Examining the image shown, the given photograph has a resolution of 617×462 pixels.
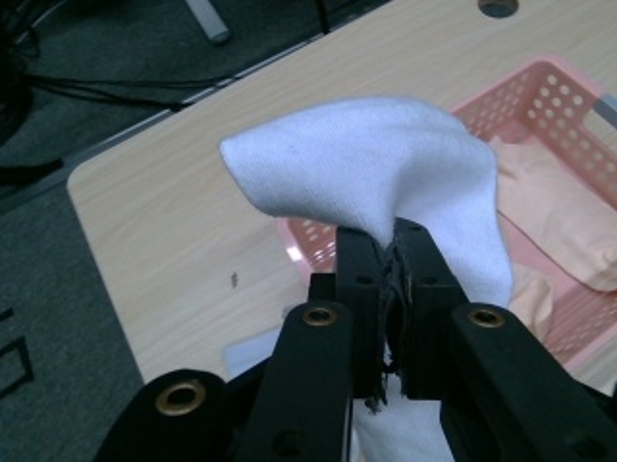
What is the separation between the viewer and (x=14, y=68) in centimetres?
138.6

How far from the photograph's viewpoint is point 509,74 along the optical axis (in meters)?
0.357

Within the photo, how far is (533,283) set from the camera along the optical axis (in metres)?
0.351

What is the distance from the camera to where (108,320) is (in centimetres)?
111.4

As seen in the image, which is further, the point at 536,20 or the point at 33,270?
the point at 33,270

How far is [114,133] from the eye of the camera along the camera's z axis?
1.372 m

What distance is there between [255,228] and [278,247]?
0.033 meters

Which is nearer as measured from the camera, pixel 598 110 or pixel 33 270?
pixel 598 110

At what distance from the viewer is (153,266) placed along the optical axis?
0.428 meters

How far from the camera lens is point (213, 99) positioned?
19.76 inches

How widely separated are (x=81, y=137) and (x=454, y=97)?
4.227 feet

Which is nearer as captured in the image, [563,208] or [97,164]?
[563,208]

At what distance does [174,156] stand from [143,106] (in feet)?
3.435

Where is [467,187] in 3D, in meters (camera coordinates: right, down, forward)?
(0.056, -0.015, 0.142)

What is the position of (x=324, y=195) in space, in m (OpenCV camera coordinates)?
(0.004, -0.009, 0.107)

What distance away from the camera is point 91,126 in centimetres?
139.8

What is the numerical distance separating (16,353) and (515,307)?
122.7 centimetres
